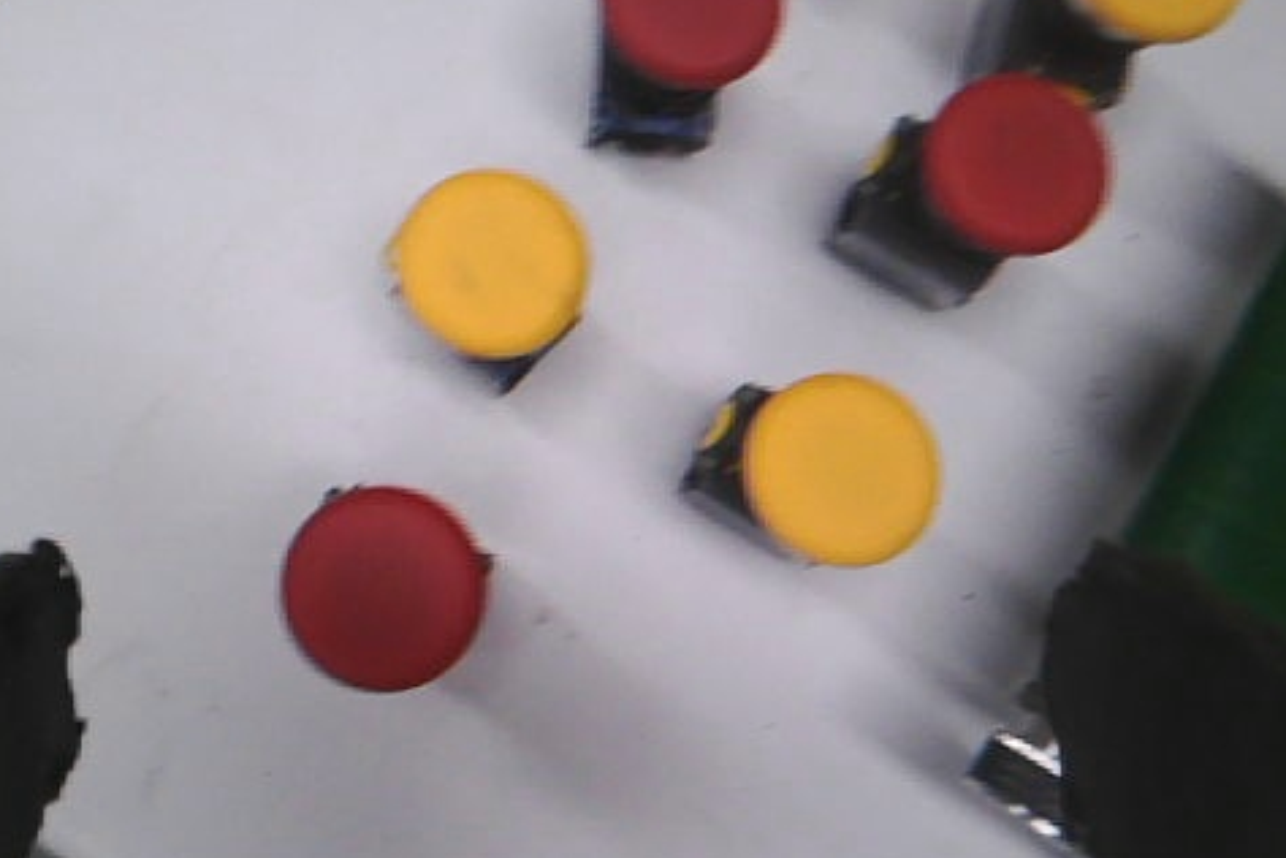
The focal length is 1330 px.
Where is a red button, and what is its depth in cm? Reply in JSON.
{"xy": [386, 574], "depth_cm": 24.8}
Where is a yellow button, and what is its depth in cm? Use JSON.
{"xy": [486, 253], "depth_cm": 25.8}
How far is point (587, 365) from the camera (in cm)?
33.2
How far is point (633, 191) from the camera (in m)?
0.339
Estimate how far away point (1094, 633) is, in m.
0.104
